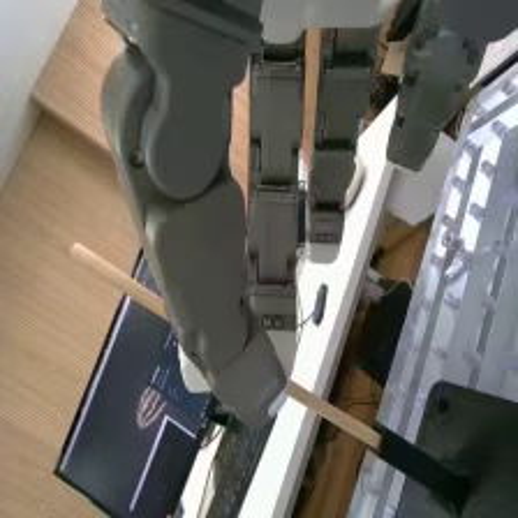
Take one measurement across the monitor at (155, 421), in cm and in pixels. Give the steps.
Actual size ≈ 33.0 cm
Endpoints: (84, 393), (202, 440)
Size in pixels = √((202 − 84)² + (440 − 393)²) = 127 px
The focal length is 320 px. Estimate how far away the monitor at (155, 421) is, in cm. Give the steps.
Distance = focal length × actual size ÷ size in pixels = 320 × 33.0 ÷ 127 = 83.1 cm
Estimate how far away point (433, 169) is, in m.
0.616
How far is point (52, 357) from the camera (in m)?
2.393
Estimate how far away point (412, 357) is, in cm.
21.1
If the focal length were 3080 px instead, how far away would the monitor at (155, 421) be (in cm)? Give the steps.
Distance = focal length × actual size ÷ size in pixels = 3080 × 33.0 ÷ 127 = 800.3 cm
